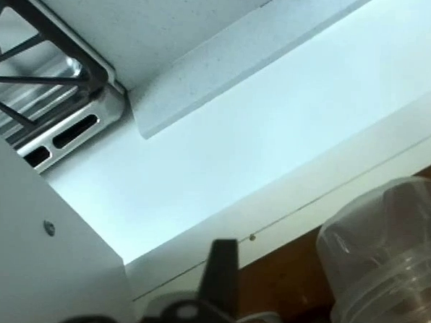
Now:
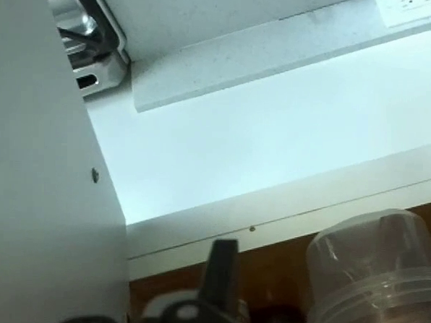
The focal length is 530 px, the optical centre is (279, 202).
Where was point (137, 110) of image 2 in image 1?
[143, 137]
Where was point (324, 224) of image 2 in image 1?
[327, 213]
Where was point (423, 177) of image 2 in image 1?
[424, 133]
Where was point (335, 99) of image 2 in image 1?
[336, 71]
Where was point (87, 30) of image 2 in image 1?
[75, 72]
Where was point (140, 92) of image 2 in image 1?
[142, 119]
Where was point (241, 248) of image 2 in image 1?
[243, 260]
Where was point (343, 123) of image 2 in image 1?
[350, 94]
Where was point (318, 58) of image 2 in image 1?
[309, 34]
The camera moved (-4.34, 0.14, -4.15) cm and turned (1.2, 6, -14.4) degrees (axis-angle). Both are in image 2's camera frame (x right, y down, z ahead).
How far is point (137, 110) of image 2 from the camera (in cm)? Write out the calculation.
Same point in image 1: (143, 137)
Lens distortion: small
With the camera's turn undone = (143, 137) rotated by (-1.2, -6, 14.4) degrees = (103, 107)
Shift in x = 103 − 137 = -34 px
Pixels from centre = 103 − 279 = -176 px
Depth = (focal length × move right − pixels from centre × move ahead) / shift = (530 × (-4.34) − (-176) × (-4.15)) / (-34) = (-2300.2 − 730.4) / (-34) = -3030.6 / (-34) = 89.1 cm
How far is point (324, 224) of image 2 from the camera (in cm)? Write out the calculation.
Same point in image 1: (327, 213)
Lens distortion: small
With the camera's turn undone = (327, 213) rotated by (-1.2, -6, 14.4) degrees = (266, 229)
Shift in x = 266 − 324 = -58 px
Pixels from centre = 266 − 279 = -13 px
Depth = (focal length × move right − pixels from centre × move ahead) / shift = (530 × (-4.34) − (-13) × (-4.15)) / (-58) = (-2300.2 − 53.95) / (-58) = -2354.15 / (-58) = 40.6 cm
